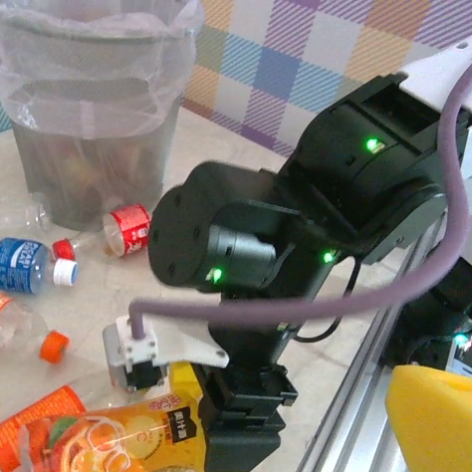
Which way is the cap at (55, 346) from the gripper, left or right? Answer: Left.
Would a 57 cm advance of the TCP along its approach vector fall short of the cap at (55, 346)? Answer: No.
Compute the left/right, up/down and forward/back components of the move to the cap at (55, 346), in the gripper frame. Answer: 13.5 cm left, 19.8 cm down, 24.1 cm forward.
